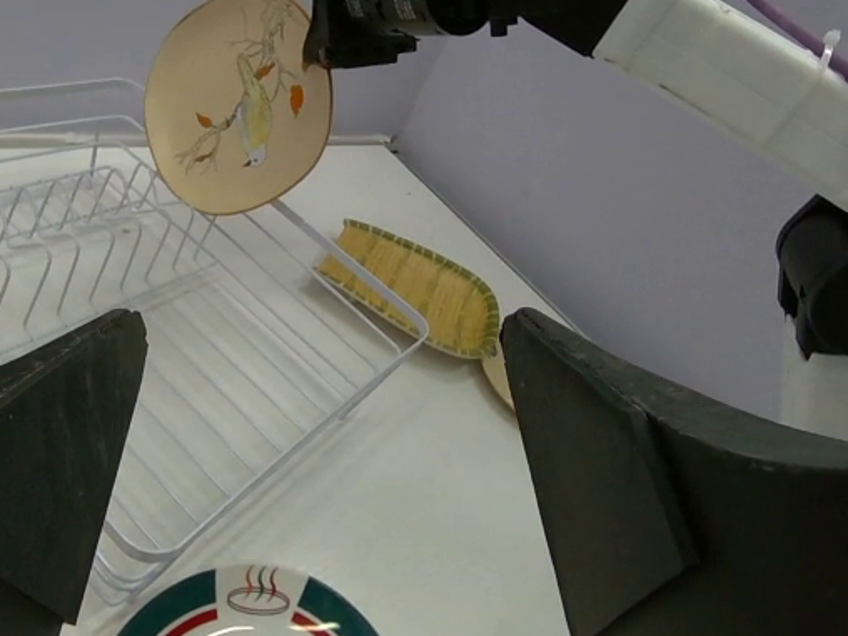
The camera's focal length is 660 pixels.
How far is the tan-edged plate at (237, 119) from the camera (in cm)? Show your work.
Physical size ≈ 18.6 cm
Edge pixels: (200, 6), (272, 199)
Size in the image = sqrt((272 - 200)^2 + (199 - 6)^2) = 206 px
Distance from the camera = focal length * physical size / size in the image = 660 * 18.6 / 206 = 59.6 cm
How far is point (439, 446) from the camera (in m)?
0.601
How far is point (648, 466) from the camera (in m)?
0.081
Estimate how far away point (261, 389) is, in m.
0.564
